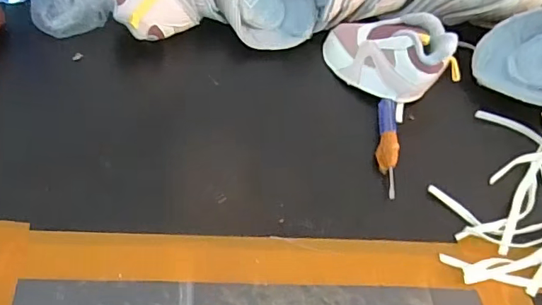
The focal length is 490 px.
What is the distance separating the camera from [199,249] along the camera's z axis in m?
0.386

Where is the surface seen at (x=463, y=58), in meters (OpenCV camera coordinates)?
(0.213, -0.106, 0.592)

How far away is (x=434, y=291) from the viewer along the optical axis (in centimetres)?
40.2

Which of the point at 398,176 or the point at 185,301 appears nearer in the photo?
the point at 185,301

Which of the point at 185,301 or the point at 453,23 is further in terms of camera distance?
the point at 453,23

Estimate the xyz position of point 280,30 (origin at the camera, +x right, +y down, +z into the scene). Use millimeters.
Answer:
(8, -143, 583)

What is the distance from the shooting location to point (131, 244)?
0.378m

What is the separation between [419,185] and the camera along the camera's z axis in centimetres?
47.2

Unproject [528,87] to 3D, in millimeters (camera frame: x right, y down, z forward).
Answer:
(268, -69, 563)

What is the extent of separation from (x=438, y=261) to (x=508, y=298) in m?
0.057

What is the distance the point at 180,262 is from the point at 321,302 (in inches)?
4.40

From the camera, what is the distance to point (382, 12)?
0.614 m

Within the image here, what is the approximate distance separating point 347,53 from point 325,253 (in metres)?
0.252

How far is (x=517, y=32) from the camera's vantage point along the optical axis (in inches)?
23.13

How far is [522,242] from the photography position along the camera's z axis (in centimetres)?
44.2

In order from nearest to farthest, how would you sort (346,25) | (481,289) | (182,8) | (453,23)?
(481,289), (182,8), (346,25), (453,23)

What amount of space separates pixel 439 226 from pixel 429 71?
0.539ft

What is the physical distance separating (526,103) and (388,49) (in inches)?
5.99

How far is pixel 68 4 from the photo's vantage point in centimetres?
53.3

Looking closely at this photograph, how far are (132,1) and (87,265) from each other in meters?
0.284

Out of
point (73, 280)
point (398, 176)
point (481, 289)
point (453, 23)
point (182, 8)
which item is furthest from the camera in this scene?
point (453, 23)

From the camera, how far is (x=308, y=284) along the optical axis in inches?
15.13

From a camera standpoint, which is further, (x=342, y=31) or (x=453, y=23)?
(x=453, y=23)
